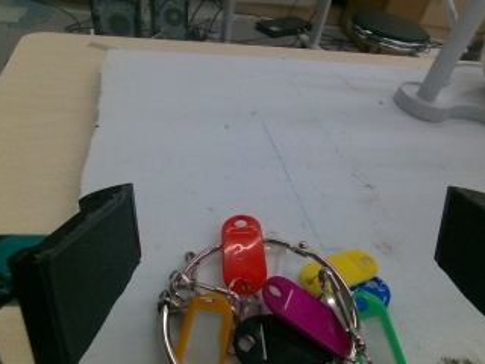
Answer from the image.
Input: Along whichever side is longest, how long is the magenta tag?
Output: around 43 millimetres
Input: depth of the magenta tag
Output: around 145 millimetres
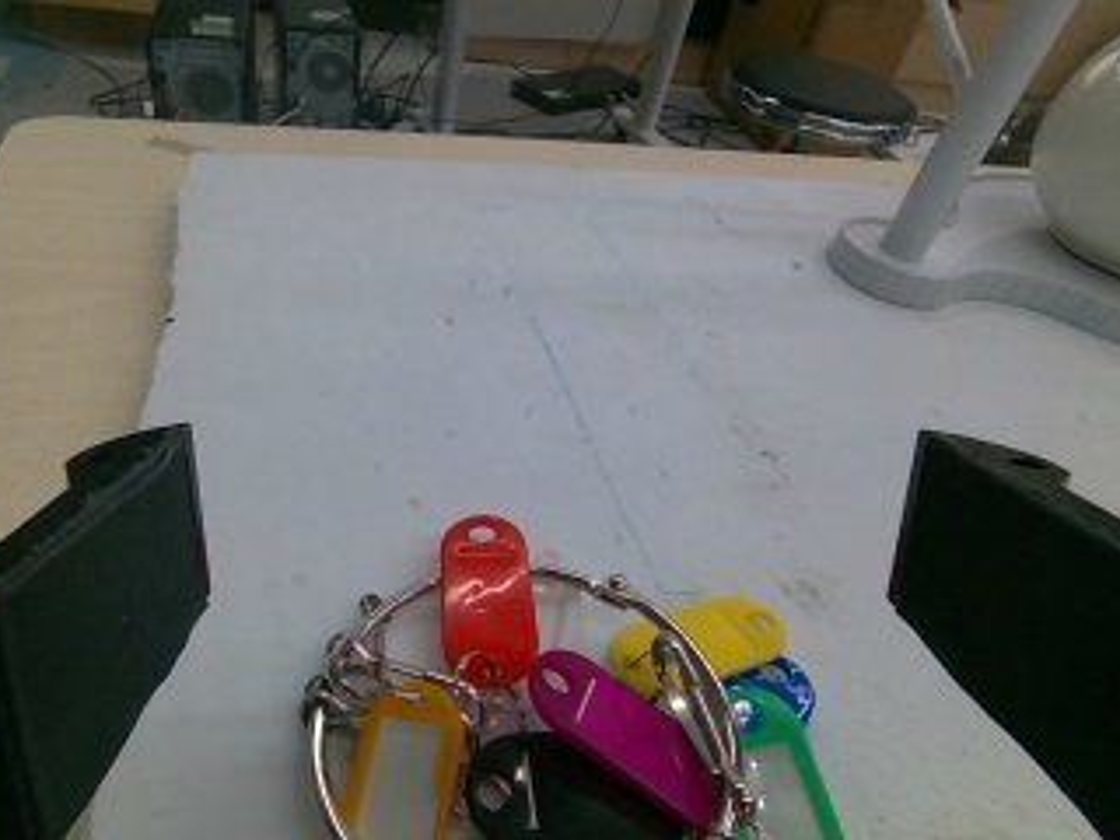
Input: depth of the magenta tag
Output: around 156 millimetres
